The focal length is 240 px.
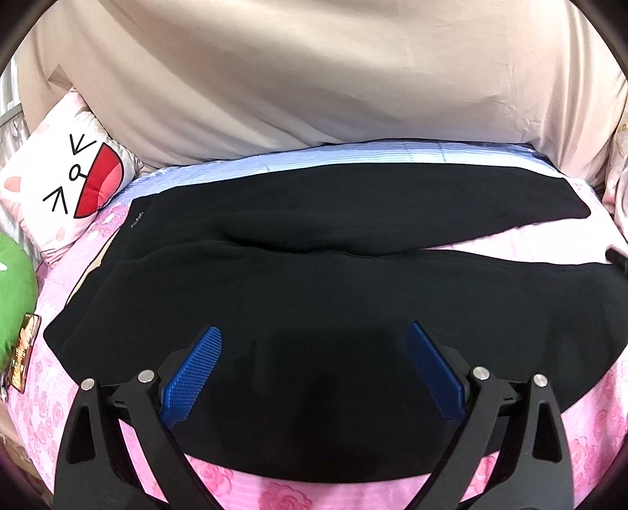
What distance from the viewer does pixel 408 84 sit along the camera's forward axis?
267 millimetres

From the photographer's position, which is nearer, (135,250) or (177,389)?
(177,389)

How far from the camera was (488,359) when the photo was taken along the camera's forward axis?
0.472 ft

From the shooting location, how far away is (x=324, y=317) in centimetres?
19.7

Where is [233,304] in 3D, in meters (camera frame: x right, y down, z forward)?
(-0.073, 0.044, 0.214)

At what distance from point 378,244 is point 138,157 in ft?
2.04

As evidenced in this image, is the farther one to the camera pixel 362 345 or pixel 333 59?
pixel 333 59

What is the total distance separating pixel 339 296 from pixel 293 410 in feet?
0.34

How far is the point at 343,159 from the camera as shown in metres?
0.40

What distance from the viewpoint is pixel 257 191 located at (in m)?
0.35

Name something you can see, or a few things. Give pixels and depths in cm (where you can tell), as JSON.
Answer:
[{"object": "pale blue striped band", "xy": [353, 153]}, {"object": "green plush", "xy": [14, 298]}, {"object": "waistband", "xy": [137, 224], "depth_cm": 32.5}, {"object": "pink rose-print bedsheet", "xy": [550, 235]}, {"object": "beige sheet", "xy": [314, 79], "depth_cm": 27.8}, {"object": "white cartoon-face pillow", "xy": [67, 184]}]

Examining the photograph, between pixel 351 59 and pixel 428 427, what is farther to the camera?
pixel 351 59

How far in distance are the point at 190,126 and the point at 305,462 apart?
0.53m

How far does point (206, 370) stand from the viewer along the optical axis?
0.316ft

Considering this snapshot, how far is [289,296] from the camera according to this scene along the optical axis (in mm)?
216

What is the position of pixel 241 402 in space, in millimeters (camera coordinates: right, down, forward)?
(-53, 109, 151)

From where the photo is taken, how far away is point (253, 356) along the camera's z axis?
178mm

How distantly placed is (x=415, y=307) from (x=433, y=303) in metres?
0.02
